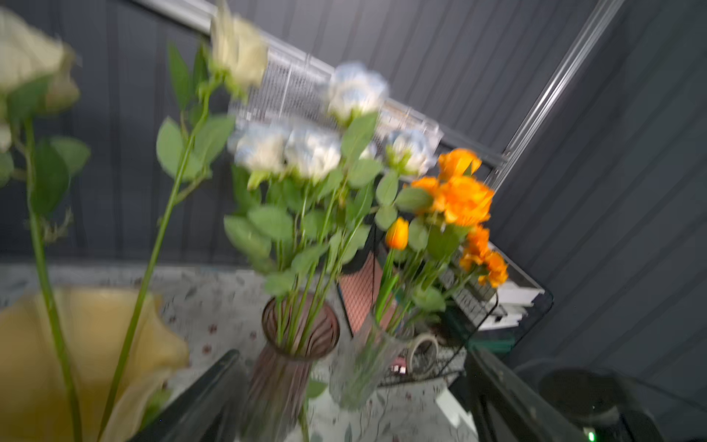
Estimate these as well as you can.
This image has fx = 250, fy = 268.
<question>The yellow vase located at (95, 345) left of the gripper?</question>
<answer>yep</answer>
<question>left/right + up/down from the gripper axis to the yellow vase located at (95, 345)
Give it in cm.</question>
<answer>left by 24.6 / down by 11.8</answer>
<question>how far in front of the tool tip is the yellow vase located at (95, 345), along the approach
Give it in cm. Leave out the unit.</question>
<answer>9.9</answer>
